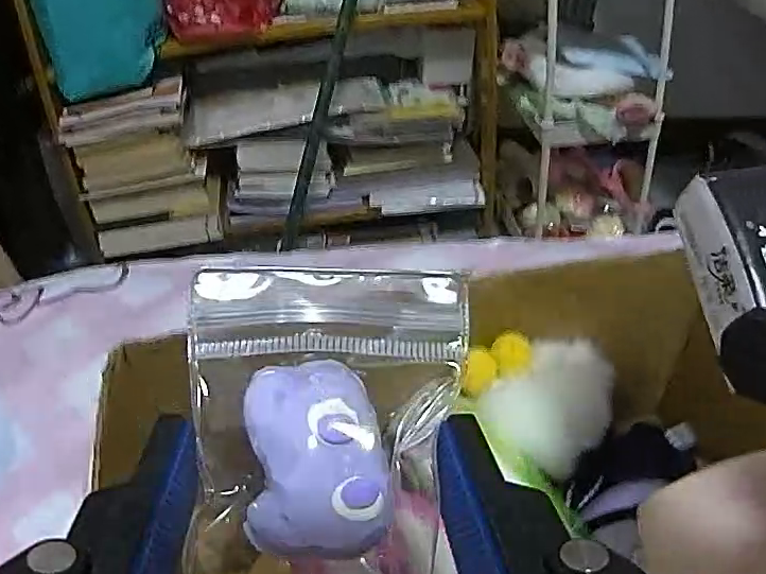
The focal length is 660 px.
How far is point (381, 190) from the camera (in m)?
1.080
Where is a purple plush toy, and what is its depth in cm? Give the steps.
Pixel: (311, 422)
Edges: (259, 460), (385, 458)
Span in the image = √((385 − 259)² + (460 − 458)²) = 126 px
Physical span ≈ 2.4 cm
Distance from the camera = focal length × physical span ÷ span in the image = 660 × 2.4 ÷ 126 = 12.6 cm
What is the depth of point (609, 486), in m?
0.225
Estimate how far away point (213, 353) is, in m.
0.133
